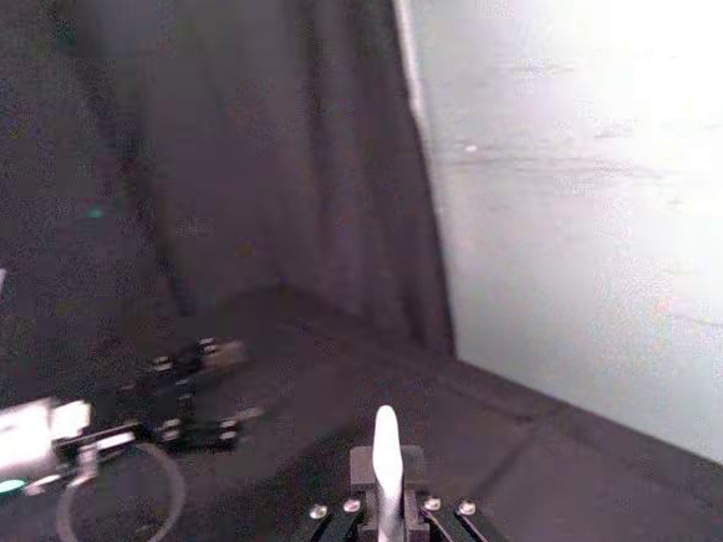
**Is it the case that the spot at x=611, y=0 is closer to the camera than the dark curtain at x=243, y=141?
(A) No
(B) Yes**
(B) Yes

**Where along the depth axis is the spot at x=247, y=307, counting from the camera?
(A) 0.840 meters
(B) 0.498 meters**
(A) 0.840 meters

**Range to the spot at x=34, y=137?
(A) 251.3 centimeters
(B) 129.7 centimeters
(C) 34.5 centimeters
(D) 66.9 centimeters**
(D) 66.9 centimeters

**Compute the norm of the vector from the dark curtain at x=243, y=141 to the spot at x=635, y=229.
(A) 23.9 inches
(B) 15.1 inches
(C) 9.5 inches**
(A) 23.9 inches

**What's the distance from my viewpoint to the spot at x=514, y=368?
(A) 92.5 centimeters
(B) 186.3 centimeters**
(A) 92.5 centimeters

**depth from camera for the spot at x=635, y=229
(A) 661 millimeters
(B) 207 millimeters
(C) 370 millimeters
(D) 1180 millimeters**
(A) 661 millimeters

